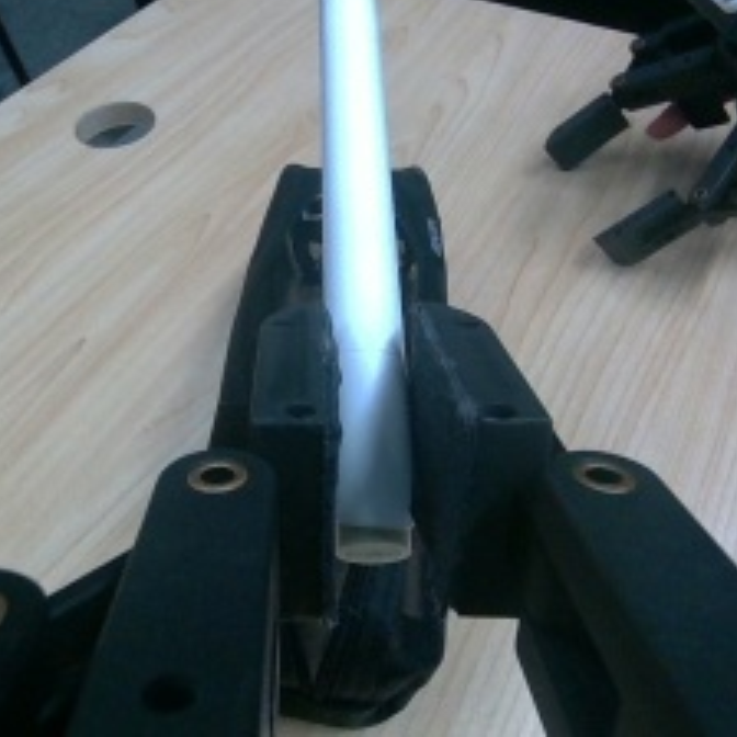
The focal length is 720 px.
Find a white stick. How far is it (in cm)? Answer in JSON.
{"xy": [356, 202], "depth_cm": 12.1}
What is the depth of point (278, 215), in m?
0.28
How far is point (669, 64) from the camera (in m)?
0.34
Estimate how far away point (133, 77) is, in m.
0.47
